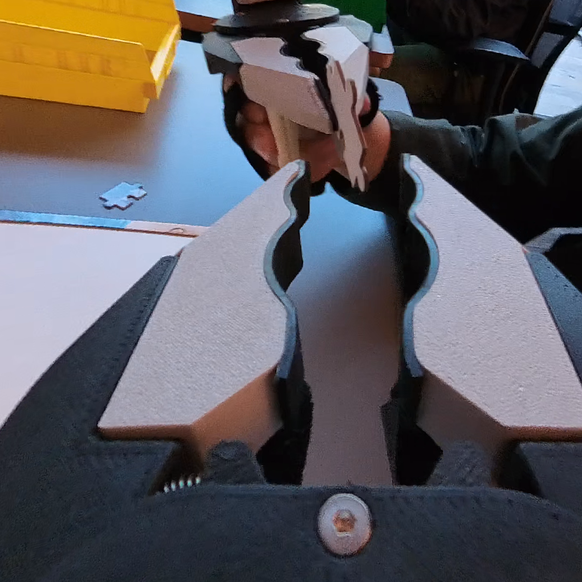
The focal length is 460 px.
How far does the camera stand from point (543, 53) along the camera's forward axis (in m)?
1.17

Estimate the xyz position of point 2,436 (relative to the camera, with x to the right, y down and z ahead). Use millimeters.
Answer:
(-38, 18, 75)

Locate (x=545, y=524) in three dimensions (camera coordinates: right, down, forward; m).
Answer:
(0.028, 0.025, 0.052)

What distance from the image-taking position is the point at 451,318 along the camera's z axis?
0.258ft

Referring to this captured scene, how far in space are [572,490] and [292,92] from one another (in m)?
0.16

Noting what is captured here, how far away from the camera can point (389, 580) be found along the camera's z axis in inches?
2.02

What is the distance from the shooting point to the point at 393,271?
0.50 meters

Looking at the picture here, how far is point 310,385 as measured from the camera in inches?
16.07

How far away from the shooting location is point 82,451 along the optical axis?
0.234 ft

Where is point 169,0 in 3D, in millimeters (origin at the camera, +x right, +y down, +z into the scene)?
(-182, -445, 660)

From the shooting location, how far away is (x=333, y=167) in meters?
0.28

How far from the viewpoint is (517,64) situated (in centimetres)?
112.6

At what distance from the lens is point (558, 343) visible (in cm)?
7.2
